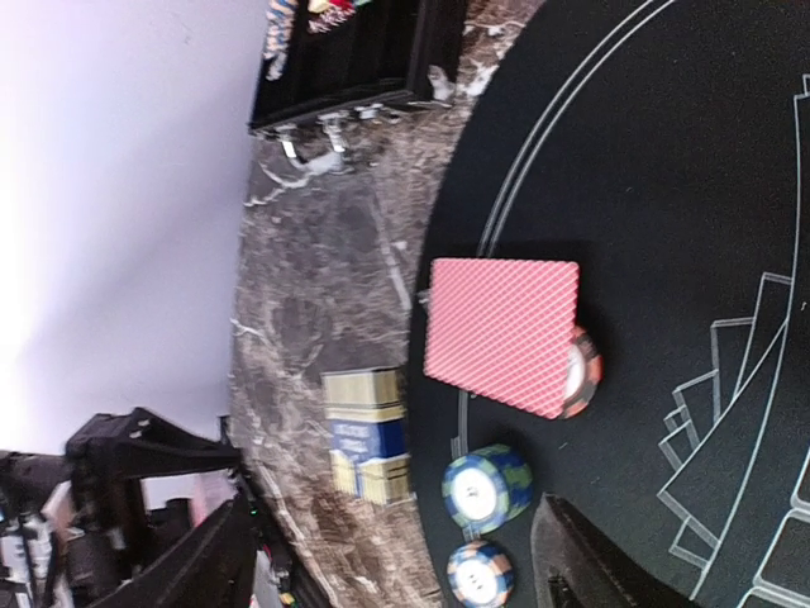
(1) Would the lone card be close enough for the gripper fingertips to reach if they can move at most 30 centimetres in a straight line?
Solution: yep
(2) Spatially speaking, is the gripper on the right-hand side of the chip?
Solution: nope
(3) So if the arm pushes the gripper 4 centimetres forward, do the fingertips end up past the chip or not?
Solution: nope
